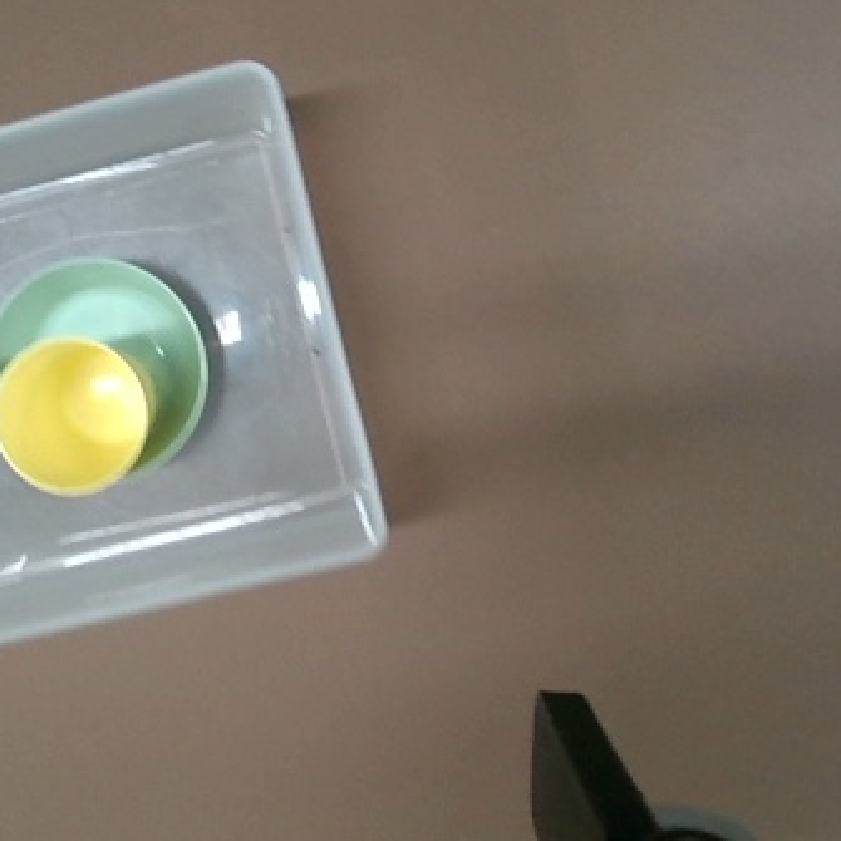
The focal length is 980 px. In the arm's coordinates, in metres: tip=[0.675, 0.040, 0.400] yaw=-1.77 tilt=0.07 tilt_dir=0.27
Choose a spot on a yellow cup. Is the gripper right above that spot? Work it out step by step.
Yellow cup: pixel (69, 410)
Spot straight below the gripper: (316, 474)
Gap right in the image ~ -0.126 m
Gap up in the image ~ 0.042 m
Image right, in the arm's axes = (cos(yaw), sin(yaw)) = (cos(-1.77), sin(-1.77)) = (-0.198, -0.980)
Image up, in the arm's axes = (-sin(yaw), cos(yaw)) = (0.980, -0.198)
Move = gap right * image right + gap up * image up = -0.126 * (-0.198, -0.980) + 0.042 * (0.980, -0.198) = (0.066, 0.115) m
New position = tip + move = (0.675, 0.040) + (0.066, 0.115) = (0.741, 0.155) m
Distance to move = sqrt(0.066**2 + 0.115**2) = 0.133 m
Lined up (within 0.02 m)? 0.133 >= 0.02, so no
